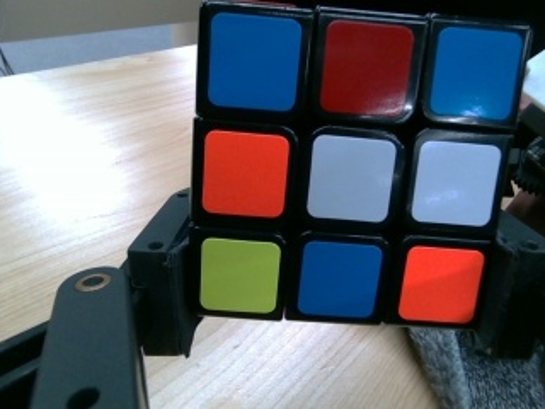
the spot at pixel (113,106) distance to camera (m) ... 0.352
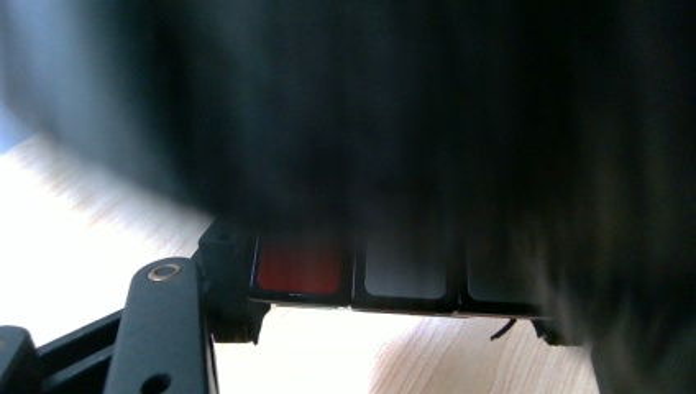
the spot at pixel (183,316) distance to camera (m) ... 0.061
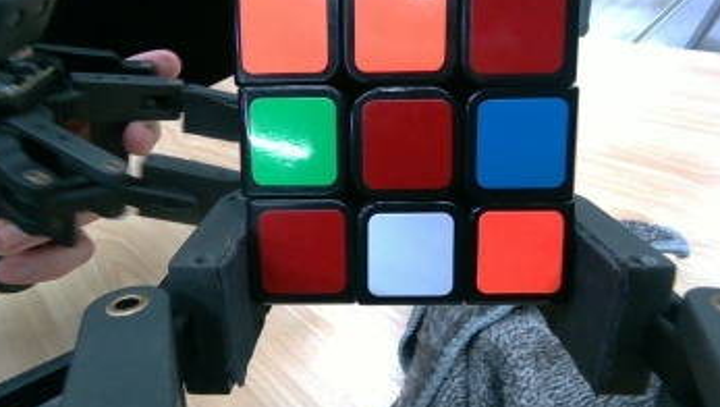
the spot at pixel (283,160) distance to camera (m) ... 0.079
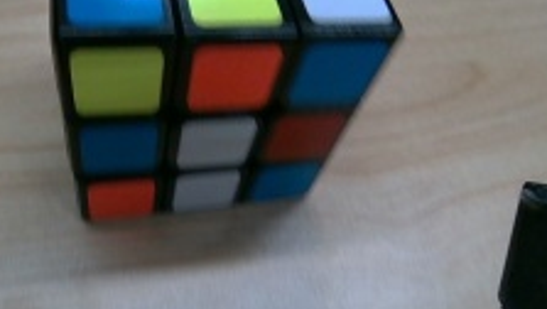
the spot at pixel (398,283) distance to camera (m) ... 0.130
